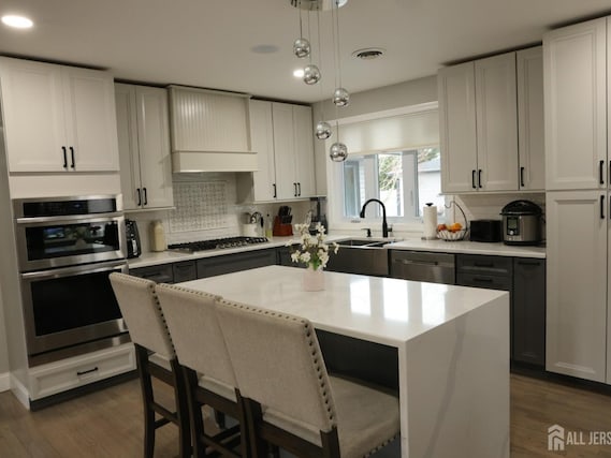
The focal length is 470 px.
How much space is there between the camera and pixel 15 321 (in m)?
3.43

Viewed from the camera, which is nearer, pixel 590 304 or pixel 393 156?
pixel 590 304

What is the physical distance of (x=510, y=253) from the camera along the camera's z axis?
131 inches

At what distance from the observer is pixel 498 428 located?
83.7 inches

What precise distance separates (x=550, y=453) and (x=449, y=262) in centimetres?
154

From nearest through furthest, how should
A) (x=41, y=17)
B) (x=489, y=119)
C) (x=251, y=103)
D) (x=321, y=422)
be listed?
(x=321, y=422), (x=41, y=17), (x=489, y=119), (x=251, y=103)

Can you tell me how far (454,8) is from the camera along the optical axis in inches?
105

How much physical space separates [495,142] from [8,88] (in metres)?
3.47

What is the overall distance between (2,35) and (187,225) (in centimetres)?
227

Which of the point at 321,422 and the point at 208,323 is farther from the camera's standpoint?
the point at 208,323

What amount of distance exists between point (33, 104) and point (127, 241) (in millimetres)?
1208

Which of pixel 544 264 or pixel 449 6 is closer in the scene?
pixel 449 6

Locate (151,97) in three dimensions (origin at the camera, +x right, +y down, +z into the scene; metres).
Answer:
(-1.32, -1.14, 4.12)

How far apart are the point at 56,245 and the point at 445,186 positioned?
9.92ft

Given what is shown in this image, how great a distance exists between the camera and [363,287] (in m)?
2.45

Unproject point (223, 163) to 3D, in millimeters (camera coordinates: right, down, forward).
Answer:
(-770, -620, 4498)

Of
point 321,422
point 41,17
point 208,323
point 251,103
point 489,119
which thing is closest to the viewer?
point 321,422

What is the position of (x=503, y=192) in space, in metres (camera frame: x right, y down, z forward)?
(1.55, -0.29, 3.68)

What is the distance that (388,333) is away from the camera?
5.42 ft

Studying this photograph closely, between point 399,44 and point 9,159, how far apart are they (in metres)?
2.74

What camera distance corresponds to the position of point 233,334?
170cm

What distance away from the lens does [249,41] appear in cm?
311

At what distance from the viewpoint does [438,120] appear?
422 cm
